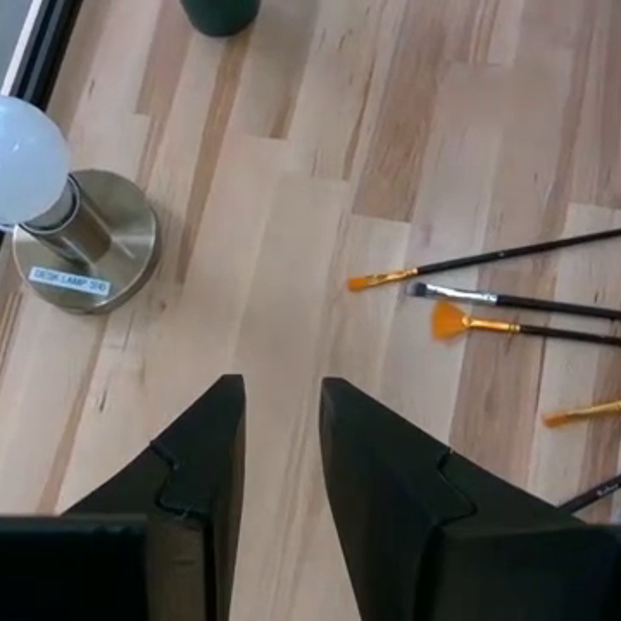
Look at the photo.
[request] Test item: indicate whether the brush @ (452, 321) is located left or right of the gripper.
[reply] Right
[request] How far left/right must the TCP travel to sit in line with the white ball lamp?
[reply] 0.10 metres left
[request] how far left-right is the thin paintbrush @ (359, 283) relative to the hand
[reply] 0.07 metres right
